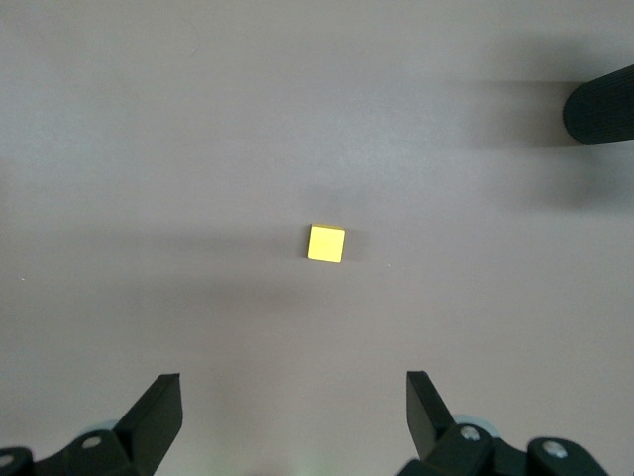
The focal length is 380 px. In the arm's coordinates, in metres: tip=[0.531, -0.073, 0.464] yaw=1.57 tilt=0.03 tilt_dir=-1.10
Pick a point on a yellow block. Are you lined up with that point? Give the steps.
Yellow block: pixel (327, 238)
Where the gripper would land: (316, 243)
Offset right in the image ≈ 0.017 m
Offset up in the image ≈ 0.008 m
Image right, in the arm's axes = (cos(yaw), sin(yaw)) = (cos(1.57), sin(1.57)) = (0.001, 1.000)
Image up, in the arm's axes = (-sin(yaw), cos(yaw)) = (-1.000, 0.001)
Move = offset right × image right + offset up × image up = 0.017 × (0.001, 1.000) + 0.008 × (-1.000, 0.001) = (-0.008, 0.017) m
Target = tip + move = (0.531, -0.073) + (-0.008, 0.017) = (0.523, -0.056) m
Length of the move = √((-0.008)² + 0.017²) = 0.019 m
Lined up (within 0.02 m)? 0.019 < 0.02, so yes
